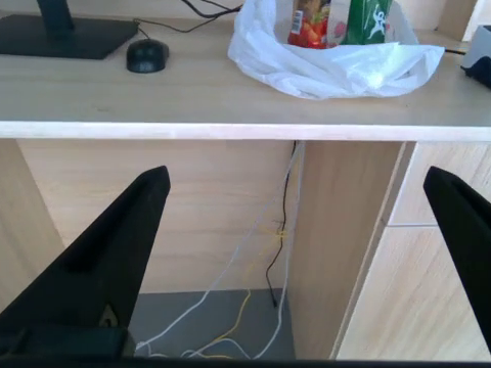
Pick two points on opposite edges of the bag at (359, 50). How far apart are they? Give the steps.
Actual span ≈ 25.8 cm
Edge pixels: (229, 48), (443, 52)
Apparent span = sqrt((443 - 229)^2 + (52 - 48)^2) = 214 px
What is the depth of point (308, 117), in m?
0.354
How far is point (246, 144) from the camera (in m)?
0.866
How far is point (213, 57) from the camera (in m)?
0.509
